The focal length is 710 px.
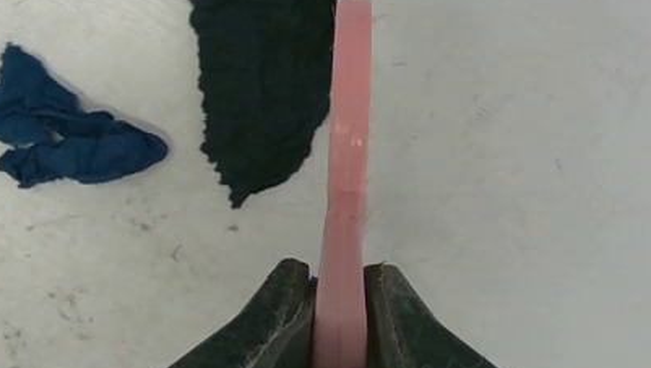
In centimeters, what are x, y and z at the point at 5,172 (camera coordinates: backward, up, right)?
(-31.8, 0.5, -14.2)

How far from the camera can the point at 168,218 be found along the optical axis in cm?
33.7

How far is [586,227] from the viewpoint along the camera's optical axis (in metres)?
0.39

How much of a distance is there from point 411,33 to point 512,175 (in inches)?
3.71

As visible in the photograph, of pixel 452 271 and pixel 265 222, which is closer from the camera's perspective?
pixel 265 222

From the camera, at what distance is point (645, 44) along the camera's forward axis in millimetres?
379

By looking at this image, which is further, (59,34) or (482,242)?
(482,242)

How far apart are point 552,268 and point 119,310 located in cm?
23.1

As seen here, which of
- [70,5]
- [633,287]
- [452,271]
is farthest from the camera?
[633,287]

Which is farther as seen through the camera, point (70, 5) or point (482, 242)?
point (482, 242)

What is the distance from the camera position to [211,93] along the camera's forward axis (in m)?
0.33

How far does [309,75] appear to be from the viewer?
0.34 metres

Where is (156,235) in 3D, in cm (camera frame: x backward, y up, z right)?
(-33.7, -2.5, -8.0)

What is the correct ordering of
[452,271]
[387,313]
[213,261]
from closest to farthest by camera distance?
1. [387,313]
2. [213,261]
3. [452,271]

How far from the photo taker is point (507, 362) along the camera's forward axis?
39.3cm

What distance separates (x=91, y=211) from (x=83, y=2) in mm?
94

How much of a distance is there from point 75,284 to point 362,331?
0.25m

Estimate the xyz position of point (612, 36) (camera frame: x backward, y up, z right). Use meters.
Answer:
(-0.374, 0.080, 0.155)

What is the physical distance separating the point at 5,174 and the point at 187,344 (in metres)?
0.12

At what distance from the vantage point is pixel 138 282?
340 mm

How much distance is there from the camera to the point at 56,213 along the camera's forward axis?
1.068 ft

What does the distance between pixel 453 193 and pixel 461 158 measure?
19 mm

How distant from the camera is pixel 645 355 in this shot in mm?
415
